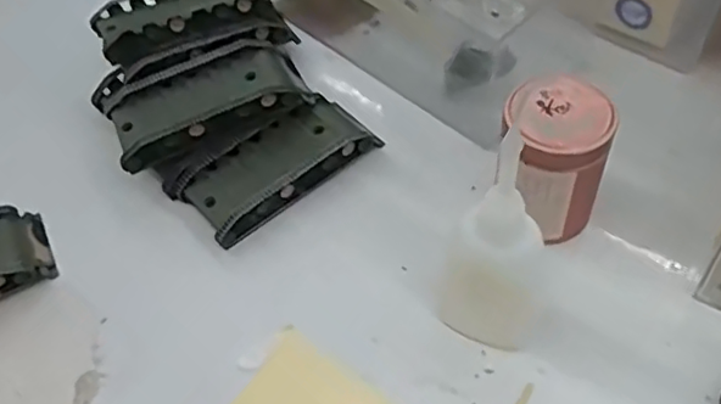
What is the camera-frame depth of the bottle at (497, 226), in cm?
27.3
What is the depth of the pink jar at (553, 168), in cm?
31.0
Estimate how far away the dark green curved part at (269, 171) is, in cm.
35.5
